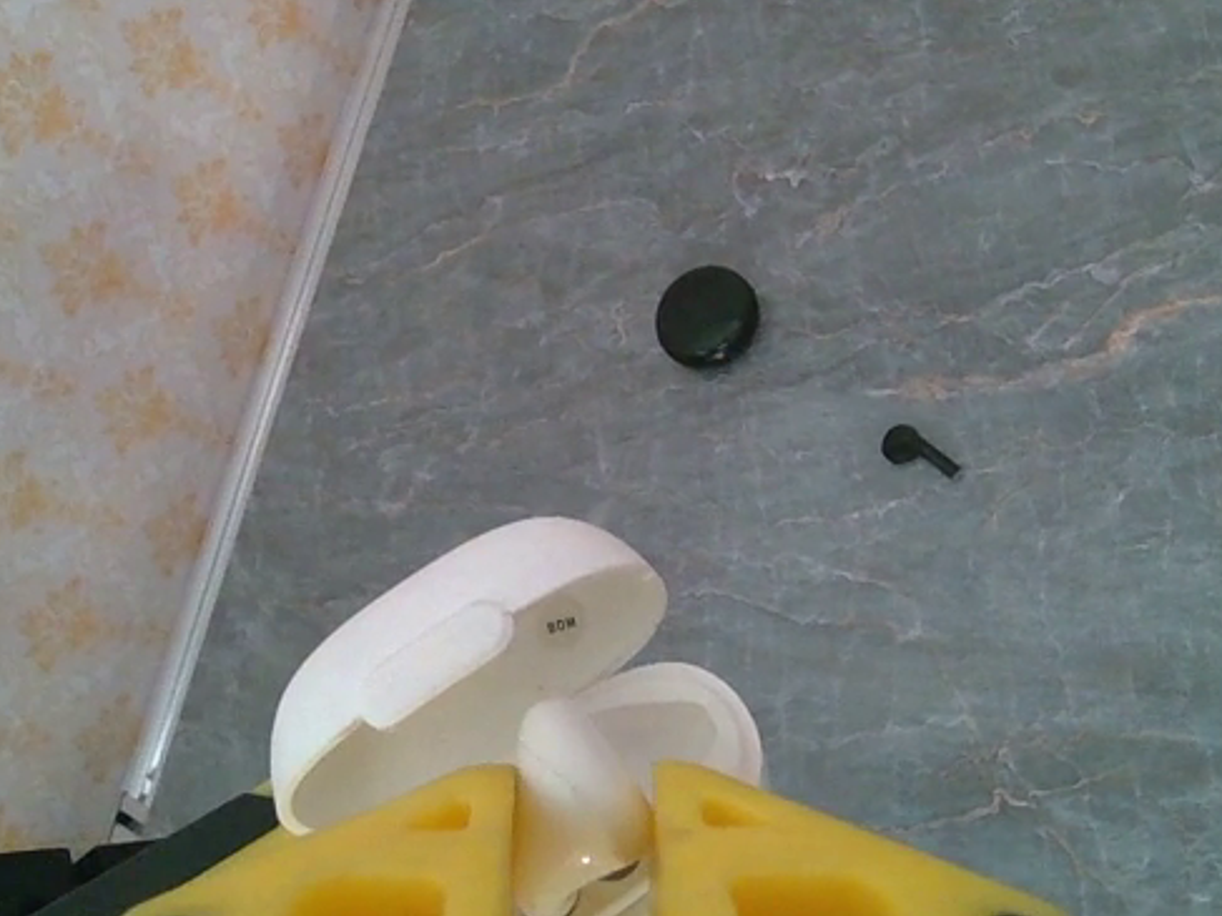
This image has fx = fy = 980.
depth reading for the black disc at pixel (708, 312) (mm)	451
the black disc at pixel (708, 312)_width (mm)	48
